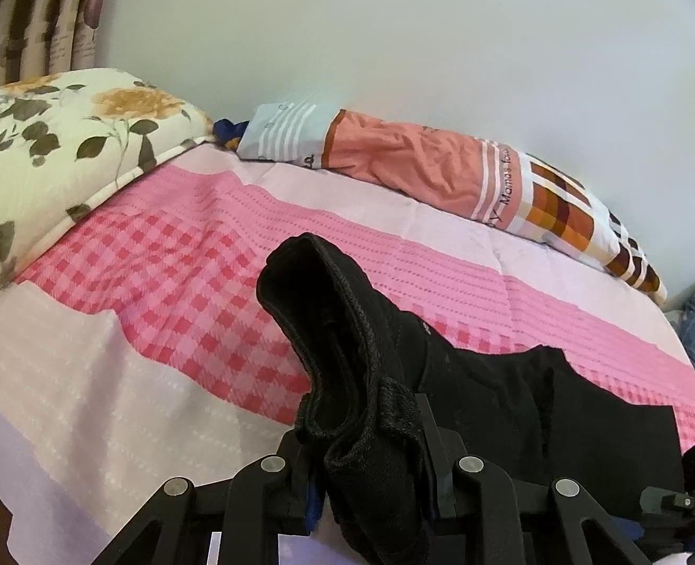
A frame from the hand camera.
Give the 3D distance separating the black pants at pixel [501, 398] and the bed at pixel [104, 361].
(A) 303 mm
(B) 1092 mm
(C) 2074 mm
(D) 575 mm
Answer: (A) 303 mm
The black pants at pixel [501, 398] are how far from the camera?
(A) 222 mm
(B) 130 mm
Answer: (A) 222 mm
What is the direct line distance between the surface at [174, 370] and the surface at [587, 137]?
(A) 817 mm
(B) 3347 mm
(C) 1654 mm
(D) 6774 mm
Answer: (A) 817 mm
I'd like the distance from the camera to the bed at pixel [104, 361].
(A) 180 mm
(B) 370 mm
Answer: (A) 180 mm
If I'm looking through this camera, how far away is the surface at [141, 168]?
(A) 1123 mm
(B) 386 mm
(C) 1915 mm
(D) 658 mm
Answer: (B) 386 mm
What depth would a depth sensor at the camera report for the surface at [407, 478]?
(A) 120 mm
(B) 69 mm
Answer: (B) 69 mm
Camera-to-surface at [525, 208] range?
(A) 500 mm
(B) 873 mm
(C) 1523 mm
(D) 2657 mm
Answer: (A) 500 mm
